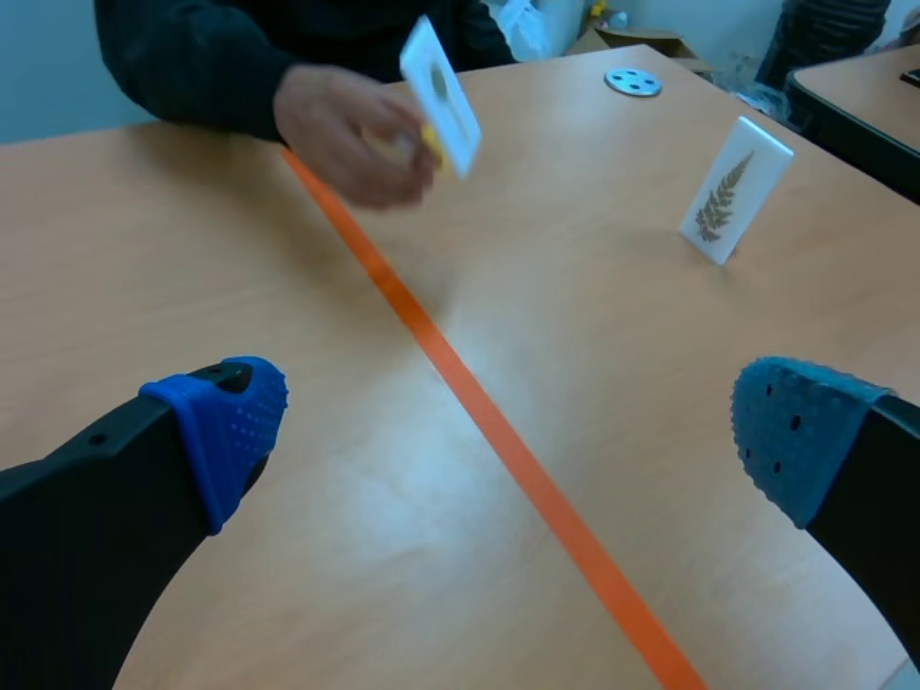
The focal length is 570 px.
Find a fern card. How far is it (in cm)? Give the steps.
Pixel: (752, 161)
Endpoints: (697, 246), (768, 134)
Span in pixels = sqrt((768 - 697)**2 + (246 - 134)**2) = 133 px
True span ~ 10.8 cm
Distance from the camera = focal length * true span / span in pixels = 570 * 10.8 / 133 = 46.3 cm
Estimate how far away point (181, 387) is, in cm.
8.6
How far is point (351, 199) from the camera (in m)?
0.398
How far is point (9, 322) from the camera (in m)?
0.379
